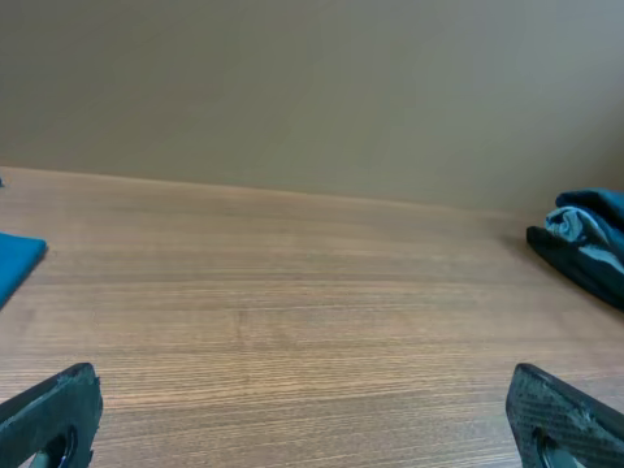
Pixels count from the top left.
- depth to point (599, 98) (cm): 70
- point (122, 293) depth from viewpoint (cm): 37
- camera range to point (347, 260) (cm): 51
